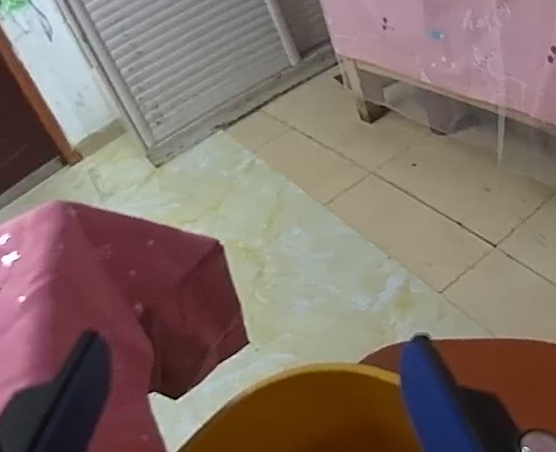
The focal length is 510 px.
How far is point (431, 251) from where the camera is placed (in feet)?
4.005

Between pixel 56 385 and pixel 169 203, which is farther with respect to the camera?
pixel 169 203

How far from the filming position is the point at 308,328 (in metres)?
1.176

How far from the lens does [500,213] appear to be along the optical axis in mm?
1222

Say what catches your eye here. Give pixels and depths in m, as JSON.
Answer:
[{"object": "yellow bin", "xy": [237, 444], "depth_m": 0.311}]

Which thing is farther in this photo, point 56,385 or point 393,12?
point 393,12

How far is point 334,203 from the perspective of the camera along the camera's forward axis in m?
1.497

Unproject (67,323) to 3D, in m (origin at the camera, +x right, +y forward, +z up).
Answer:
(-0.115, 0.263, -0.054)

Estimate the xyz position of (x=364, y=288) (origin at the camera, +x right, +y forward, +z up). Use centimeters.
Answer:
(20.7, 120.9, -15.0)

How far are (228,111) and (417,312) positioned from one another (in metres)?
1.319

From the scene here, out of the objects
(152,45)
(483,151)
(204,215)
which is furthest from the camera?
(152,45)

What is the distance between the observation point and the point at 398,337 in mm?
1070

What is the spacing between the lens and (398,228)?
4.340 ft

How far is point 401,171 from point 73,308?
132.7 centimetres

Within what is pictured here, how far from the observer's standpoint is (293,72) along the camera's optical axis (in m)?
2.168

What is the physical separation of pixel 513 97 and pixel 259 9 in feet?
4.120

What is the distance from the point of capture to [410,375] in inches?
4.29

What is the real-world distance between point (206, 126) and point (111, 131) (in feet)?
2.285
